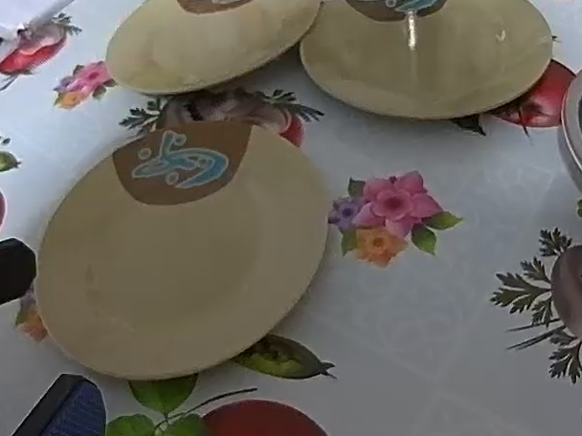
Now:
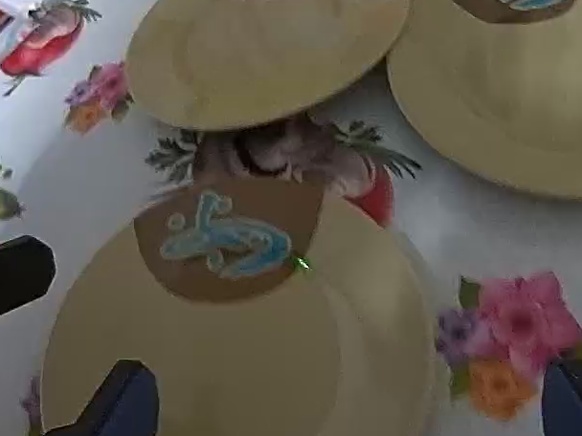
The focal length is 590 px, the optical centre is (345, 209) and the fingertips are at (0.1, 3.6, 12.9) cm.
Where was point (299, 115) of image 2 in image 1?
[235, 85]
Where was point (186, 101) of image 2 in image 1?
[152, 78]
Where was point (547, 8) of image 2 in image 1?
[422, 9]
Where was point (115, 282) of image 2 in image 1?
[95, 198]
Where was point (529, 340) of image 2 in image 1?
[400, 214]
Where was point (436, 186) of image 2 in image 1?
[334, 125]
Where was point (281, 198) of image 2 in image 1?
[222, 133]
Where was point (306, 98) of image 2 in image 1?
[240, 70]
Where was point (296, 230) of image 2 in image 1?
[232, 154]
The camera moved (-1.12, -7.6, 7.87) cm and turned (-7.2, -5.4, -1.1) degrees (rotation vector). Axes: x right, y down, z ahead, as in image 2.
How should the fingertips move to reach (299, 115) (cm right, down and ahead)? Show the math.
In image 1: (235, 85)
Lens distortion: small
Without the rotation = (235, 85) rotated by (7.2, 5.4, 1.1) degrees = (292, 6)
Parallax in y = 6 − 115 = -109 px
Pixels from centre = 6 − 209 = -203 px
Depth = (focal length × move down − pixels from centre × move ahead) / parallax = (590 × (-7.6) − (-203) × 7.87) / (-109) = (-4484 − (-1597.61)) / (-109) = -2886.39 / (-109) = 26.5 cm
Right of the camera = (x − centre x) × depth / focal length = (299 − 345) × 26.5 / 590 = -2.1 cm
Down from the camera = (y − centre y) × depth / focal length = (115 − 209) × 26.5 / 590 = -4.2 cm
From the fingertips = (right, down, depth) − fingertips = (-2.1, -4.2, 26.5) − (0.1, 3.6, 12.9) = (-2.2, -7.8, 13.6) cm
Is that point where the fingertips would close? no
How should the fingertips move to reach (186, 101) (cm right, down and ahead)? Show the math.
In image 1: (152, 78)
Lens distortion: significant, but it mostly cancels in the depth
Without the rotation = (152, 78) rotated by (7.2, 5.4, 1.1) degrees = (209, -1)
Parallax in y = -1 − 101 = -102 px
Pixels from centre = -1 − 209 = -210 px
Depth = (focal length × move down − pixels from centre × move ahead) / parallax = (590 × (-7.6) − (-210) × 7.87) / (-102) = (-4484 − (-1652.7)) / (-102) = -2831.3 / (-102) = 27.8 cm
Right of the camera ≈ -7.8 cm
Down from the camera ≈ -5.3 cm
From the fingertips = (right, down, depth) − fingertips = (-7.8, -5.3, 27.8) − (0.1, 3.6, 12.9) = (-7.9, -8.9, 14.9) cm
Is that point where the fingertips would close? no
